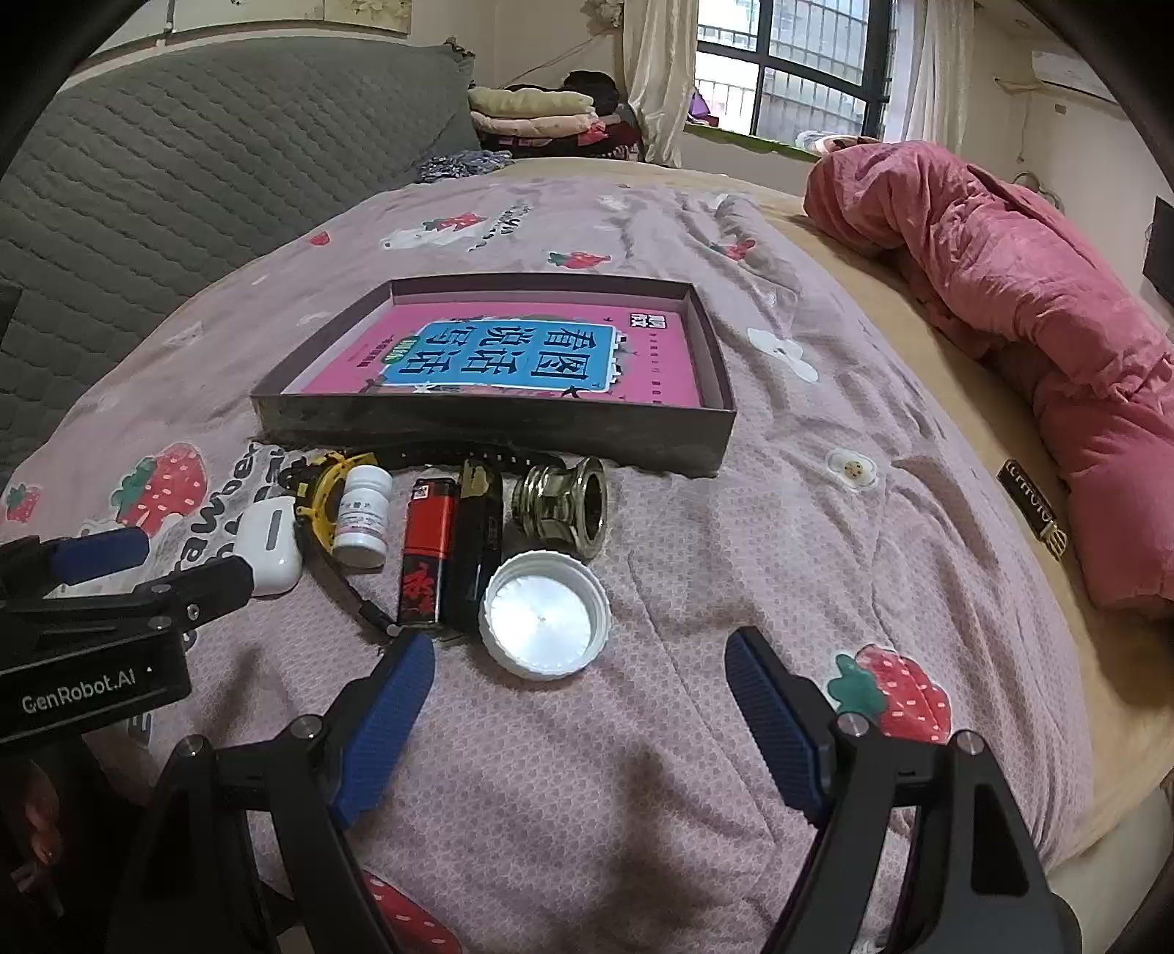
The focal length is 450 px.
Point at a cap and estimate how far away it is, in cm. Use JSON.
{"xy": [545, 613], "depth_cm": 17.4}
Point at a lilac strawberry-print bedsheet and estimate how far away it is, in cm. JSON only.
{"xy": [734, 529], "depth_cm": 19.8}
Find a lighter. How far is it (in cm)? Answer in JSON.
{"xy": [426, 558], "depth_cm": 19.3}
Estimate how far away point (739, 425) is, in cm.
27.3
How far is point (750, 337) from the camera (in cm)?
34.9
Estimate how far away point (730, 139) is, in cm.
187.3
